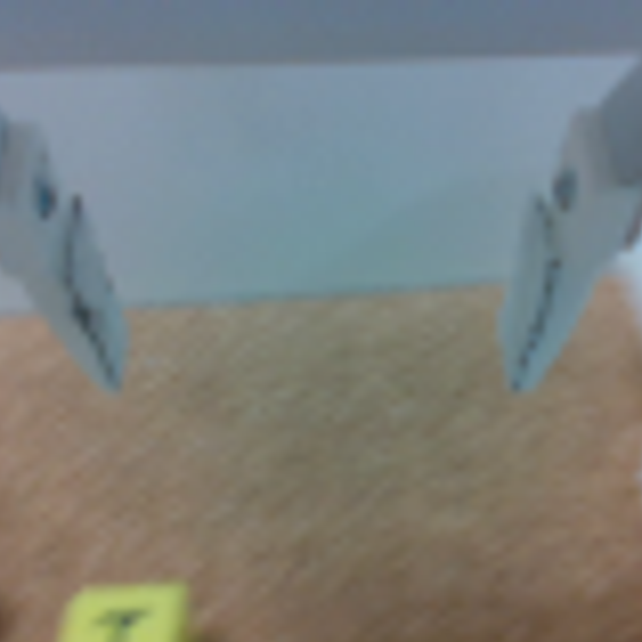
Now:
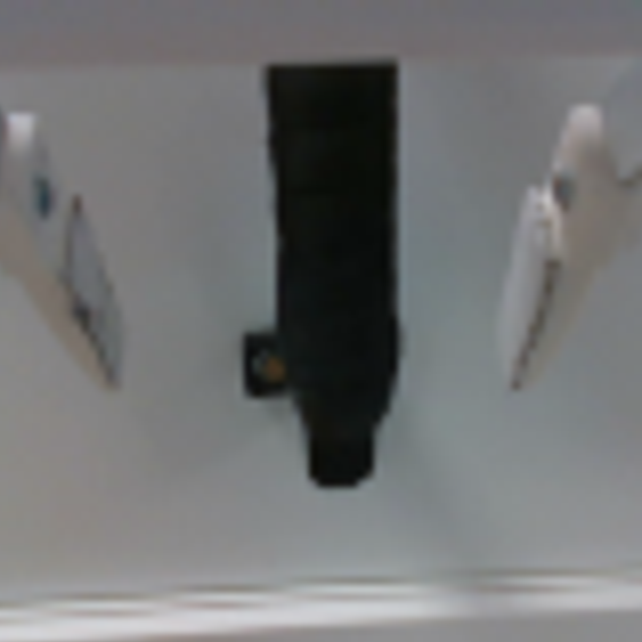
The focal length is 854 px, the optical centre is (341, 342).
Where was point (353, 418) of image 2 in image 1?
out of view
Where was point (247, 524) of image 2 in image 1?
out of view
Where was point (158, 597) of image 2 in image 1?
out of view
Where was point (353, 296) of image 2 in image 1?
out of view
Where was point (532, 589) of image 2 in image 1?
out of view
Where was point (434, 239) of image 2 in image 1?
out of view
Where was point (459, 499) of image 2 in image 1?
out of view
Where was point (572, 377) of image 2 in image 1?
out of view
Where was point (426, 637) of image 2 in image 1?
out of view
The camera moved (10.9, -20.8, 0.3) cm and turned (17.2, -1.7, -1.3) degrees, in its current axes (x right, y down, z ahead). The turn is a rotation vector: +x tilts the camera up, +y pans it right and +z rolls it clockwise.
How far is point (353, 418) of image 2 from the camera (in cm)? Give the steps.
In image 1: out of view, so can't triangulate
Estimated depth ≈ 20.6 cm
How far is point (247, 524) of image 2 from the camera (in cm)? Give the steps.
In image 1: out of view, so can't triangulate
Estimated depth ≈ 30.9 cm
